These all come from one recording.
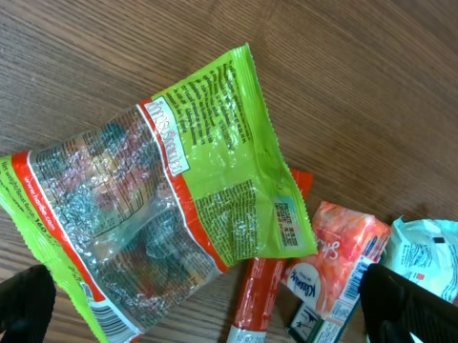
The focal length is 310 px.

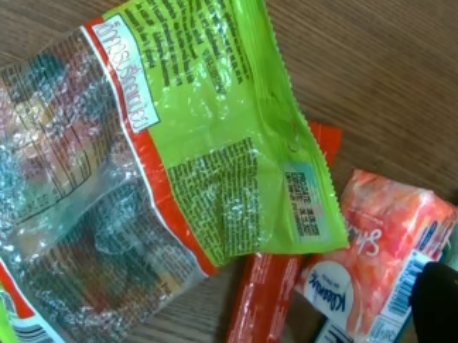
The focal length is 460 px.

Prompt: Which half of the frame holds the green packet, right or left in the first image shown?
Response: Left.

